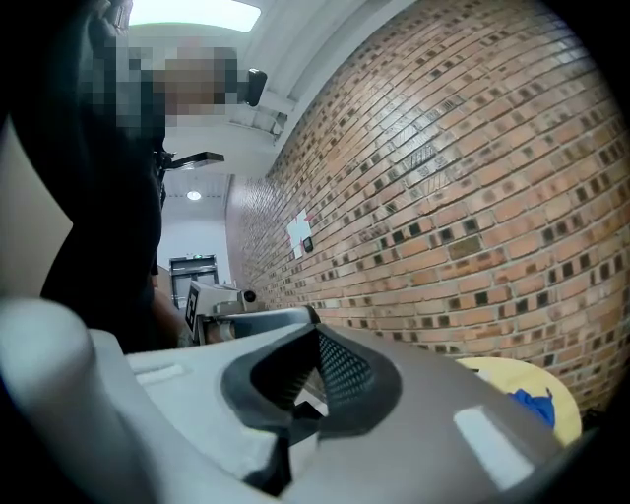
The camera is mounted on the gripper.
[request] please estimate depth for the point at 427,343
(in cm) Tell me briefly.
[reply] From the lens, the point at 427,343 is about 46.5 centimetres away.
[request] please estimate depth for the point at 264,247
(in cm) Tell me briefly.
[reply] From the lens, the point at 264,247 is about 184.1 centimetres away.
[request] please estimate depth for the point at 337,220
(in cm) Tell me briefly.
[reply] From the lens, the point at 337,220 is about 82.9 centimetres away.
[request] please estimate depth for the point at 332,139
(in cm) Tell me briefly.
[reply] From the lens, the point at 332,139 is about 79.4 centimetres away.
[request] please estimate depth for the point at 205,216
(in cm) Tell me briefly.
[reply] From the lens, the point at 205,216 is about 542.0 centimetres away.
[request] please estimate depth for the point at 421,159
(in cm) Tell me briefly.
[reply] From the lens, the point at 421,159 is about 44.6 centimetres away.
